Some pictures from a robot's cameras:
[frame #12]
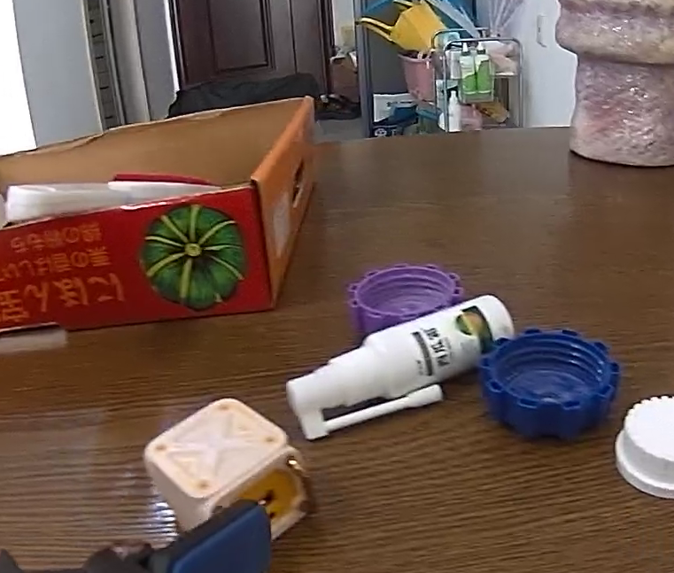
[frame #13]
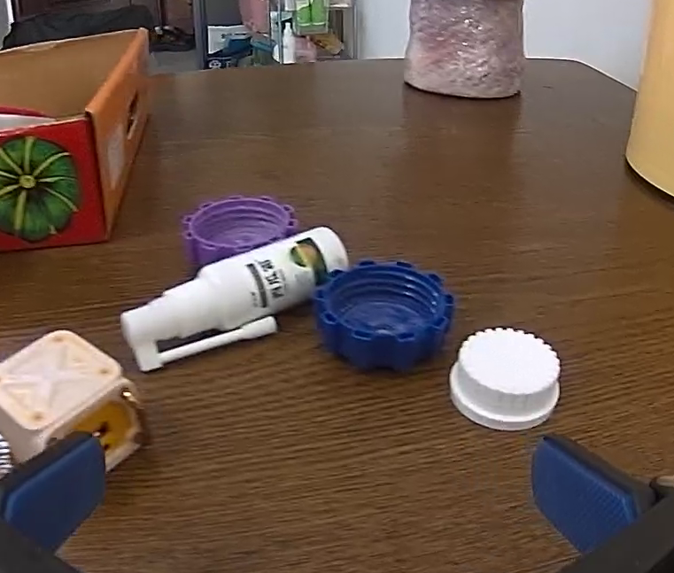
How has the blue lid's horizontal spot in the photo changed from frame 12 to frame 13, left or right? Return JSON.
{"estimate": "left"}

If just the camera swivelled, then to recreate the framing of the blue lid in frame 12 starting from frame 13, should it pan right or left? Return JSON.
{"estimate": "left"}

